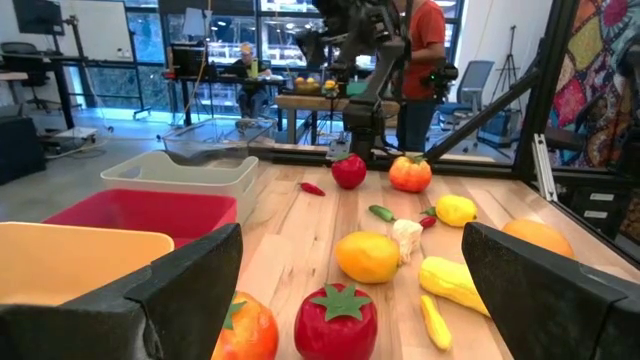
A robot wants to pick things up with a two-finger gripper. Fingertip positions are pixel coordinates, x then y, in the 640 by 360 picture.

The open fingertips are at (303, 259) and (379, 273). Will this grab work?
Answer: No

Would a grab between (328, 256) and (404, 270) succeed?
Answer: Yes

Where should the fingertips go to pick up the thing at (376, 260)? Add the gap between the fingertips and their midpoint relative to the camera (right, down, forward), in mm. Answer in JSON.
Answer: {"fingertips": [[328, 260], [404, 265]], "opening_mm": 87, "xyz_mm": [49, 92, 373]}

